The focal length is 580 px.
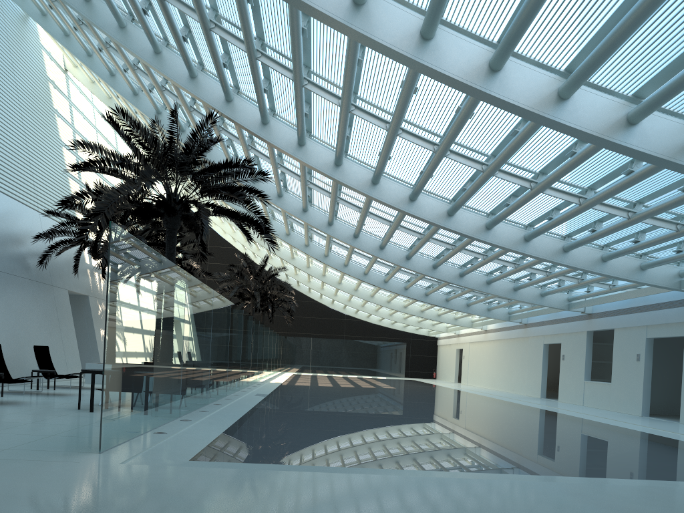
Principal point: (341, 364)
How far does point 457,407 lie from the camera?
1708cm

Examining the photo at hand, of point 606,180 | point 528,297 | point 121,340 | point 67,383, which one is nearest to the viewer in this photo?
point 121,340

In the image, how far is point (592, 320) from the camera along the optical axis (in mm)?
19900

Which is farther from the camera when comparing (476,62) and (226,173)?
(226,173)

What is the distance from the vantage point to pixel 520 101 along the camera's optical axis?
7.43m

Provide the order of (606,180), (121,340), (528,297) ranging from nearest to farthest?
1. (121,340)
2. (606,180)
3. (528,297)

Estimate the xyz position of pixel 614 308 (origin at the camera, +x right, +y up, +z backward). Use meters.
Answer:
(8.66, 1.78, -18.48)

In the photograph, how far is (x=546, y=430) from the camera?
1203 centimetres

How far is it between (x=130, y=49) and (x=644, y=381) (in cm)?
1588

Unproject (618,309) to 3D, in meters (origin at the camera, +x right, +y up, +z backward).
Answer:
(8.69, 1.74, -18.31)

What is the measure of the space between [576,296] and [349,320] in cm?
2619

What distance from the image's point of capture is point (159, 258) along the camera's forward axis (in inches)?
343

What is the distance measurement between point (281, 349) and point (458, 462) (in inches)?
1409

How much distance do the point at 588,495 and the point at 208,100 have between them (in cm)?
1186

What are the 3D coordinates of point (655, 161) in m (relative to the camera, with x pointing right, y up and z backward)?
(4.12, 2.68, -7.66)

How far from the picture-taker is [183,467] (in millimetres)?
6101

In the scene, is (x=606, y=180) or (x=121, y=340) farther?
(x=606, y=180)

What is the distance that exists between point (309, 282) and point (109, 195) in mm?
25687

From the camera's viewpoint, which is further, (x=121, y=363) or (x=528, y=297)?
(x=528, y=297)

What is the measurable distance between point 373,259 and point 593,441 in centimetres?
1309

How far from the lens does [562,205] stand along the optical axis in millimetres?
11964

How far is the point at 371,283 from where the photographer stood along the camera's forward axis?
25717 mm

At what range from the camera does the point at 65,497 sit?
4.64m
